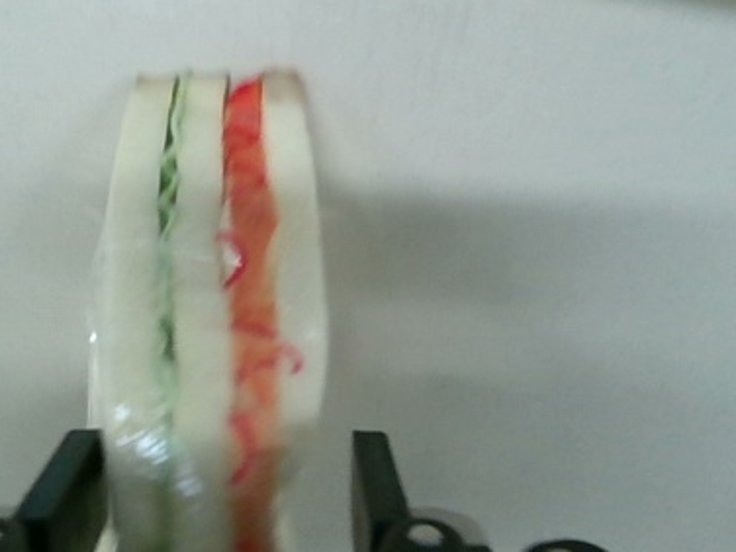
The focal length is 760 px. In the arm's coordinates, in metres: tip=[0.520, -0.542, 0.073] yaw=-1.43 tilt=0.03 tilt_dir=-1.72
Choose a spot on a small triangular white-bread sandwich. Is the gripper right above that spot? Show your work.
Small triangular white-bread sandwich: pixel (210, 388)
Going straight down, the gripper lands at: (230, 464)
Error right in the picture ≈ -0.003 m
Error up in the picture ≈ 0.025 m
Picture right, in the arm's axes = (cos(yaw), sin(yaw)) = (cos(-1.43), sin(-1.43)) = (0.140, -0.990)
Picture up, in the arm's axes = (-sin(yaw), cos(yaw)) = (0.990, 0.140)
Move = error right × picture right + error up × picture up = -0.003 × (0.140, -0.990) + 0.025 × (0.990, 0.140) = (0.024, 0.006) m
New position = tip + move = (0.520, -0.542) + (0.024, 0.006) = (0.544, -0.536) m
Distance to move = √(0.024² + 0.006²) = 0.025 m
Lined up (within 0.02 m)? 0.025 ≥ 0.02, so no
